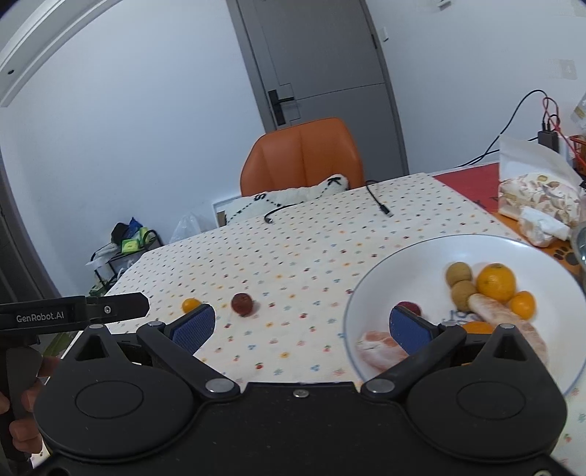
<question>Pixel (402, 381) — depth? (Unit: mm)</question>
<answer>58</answer>
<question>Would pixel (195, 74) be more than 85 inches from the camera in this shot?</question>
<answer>No</answer>
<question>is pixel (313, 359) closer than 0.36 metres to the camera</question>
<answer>Yes</answer>
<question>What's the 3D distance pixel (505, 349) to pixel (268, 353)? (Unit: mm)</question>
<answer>210</answer>
